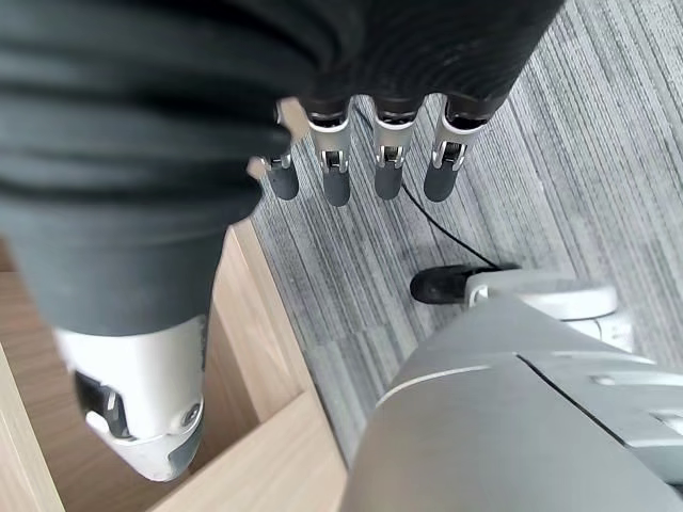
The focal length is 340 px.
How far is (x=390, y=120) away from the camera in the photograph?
0.431 feet

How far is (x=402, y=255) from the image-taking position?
0.615 meters

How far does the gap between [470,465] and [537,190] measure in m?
0.555

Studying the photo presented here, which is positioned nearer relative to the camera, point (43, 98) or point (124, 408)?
point (43, 98)

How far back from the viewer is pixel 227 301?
693 millimetres

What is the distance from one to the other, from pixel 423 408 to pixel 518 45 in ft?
0.394

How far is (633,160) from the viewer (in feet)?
1.587

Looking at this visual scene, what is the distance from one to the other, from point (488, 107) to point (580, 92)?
54.1 cm

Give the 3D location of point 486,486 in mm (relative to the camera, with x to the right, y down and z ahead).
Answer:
(40, 53, 84)

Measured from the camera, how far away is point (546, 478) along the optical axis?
8.3cm

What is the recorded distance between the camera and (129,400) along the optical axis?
0.066m

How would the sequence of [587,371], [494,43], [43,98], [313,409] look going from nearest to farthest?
[43,98], [494,43], [587,371], [313,409]

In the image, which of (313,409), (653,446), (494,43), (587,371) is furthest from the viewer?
(313,409)

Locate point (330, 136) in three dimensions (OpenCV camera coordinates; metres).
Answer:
(0.002, -0.059, 0.144)

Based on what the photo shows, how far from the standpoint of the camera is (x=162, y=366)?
6.6 cm

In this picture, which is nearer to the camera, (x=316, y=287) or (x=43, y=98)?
(x=43, y=98)

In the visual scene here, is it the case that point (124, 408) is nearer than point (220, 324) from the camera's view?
Yes

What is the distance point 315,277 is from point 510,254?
353 mm

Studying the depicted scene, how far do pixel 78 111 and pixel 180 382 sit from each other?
0.053 metres

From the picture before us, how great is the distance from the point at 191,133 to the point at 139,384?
0.048 metres

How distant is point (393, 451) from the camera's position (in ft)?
0.384

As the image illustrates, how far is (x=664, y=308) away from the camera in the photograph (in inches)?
18.98

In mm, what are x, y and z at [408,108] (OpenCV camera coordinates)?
(30, -59, 120)
